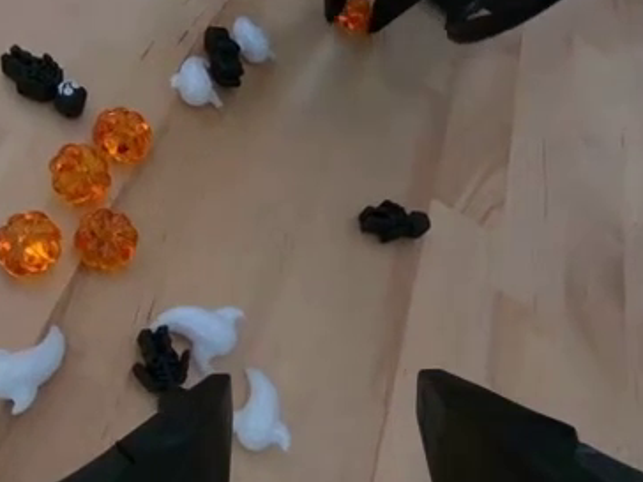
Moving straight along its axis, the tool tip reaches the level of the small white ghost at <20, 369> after 2.7 in.
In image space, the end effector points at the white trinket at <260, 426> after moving down.
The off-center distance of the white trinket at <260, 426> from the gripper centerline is 0.7 in left.
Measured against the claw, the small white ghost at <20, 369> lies left.
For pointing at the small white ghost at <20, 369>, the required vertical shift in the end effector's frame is down.
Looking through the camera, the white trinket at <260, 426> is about 8.3 in away.
